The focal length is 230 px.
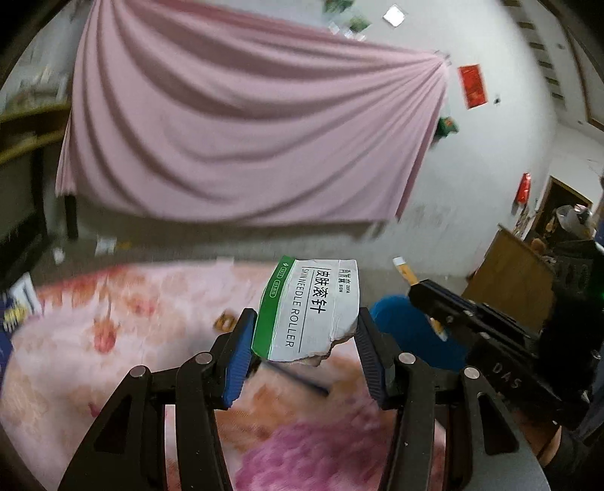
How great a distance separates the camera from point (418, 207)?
1383mm

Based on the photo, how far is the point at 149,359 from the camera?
155 mm

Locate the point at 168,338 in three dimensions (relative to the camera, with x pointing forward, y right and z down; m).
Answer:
(0.188, -0.131, 0.081)

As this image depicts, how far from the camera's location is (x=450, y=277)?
195.9 centimetres

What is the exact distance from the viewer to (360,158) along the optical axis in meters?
1.018

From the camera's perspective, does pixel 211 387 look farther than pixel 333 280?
No

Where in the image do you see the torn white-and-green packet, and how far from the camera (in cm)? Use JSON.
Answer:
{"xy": [310, 310], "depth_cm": 11.1}

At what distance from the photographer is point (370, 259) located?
4.950 ft

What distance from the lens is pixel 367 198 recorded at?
45.05 inches

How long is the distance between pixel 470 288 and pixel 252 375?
0.911 meters

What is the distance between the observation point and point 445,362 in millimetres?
397

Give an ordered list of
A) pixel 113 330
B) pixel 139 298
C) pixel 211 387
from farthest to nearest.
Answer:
1. pixel 139 298
2. pixel 113 330
3. pixel 211 387

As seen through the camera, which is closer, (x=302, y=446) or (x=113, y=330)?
(x=302, y=446)

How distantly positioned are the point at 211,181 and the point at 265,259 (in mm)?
553

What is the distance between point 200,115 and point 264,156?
32.5 centimetres

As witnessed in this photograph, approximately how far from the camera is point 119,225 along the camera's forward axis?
88.0 centimetres

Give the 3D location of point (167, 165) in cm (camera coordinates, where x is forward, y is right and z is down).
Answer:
(74.7, -53.0, -34.7)

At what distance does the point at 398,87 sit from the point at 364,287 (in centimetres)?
114.7

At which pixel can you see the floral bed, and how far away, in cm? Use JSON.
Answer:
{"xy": [125, 340], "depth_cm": 15.8}
